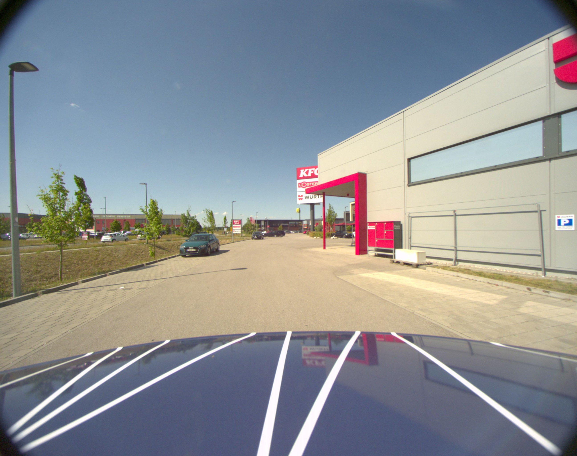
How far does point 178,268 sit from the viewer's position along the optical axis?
9620 mm

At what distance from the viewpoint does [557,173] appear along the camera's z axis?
5445 millimetres

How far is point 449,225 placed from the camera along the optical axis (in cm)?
756

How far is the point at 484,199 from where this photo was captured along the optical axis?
22.0 ft

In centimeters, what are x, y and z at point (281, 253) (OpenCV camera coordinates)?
(-58, 156, 1359)

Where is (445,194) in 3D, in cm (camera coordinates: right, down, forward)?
(588, -134, 765)

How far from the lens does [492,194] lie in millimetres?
6521

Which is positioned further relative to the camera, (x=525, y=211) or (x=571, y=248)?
(x=525, y=211)

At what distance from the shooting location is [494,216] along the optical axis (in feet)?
21.3

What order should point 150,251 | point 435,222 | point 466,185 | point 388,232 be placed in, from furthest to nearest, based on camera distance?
1. point 150,251
2. point 388,232
3. point 435,222
4. point 466,185

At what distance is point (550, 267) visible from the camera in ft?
18.3

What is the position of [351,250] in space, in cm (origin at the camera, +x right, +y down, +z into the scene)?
(424, 139, 1397)

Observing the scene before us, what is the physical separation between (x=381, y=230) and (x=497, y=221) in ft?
12.4

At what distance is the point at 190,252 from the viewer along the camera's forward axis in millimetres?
12423

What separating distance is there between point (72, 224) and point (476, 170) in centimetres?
1854

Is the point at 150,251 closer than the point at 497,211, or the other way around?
the point at 497,211

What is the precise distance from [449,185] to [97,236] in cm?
5918

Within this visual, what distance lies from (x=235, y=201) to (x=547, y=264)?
95.1ft

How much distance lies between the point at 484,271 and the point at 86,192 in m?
31.5

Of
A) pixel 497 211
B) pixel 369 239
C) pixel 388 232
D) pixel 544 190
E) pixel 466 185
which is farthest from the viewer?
pixel 369 239

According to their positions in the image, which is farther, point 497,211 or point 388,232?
point 388,232

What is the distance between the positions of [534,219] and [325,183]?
8.76 meters

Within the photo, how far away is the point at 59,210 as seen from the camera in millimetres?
10188
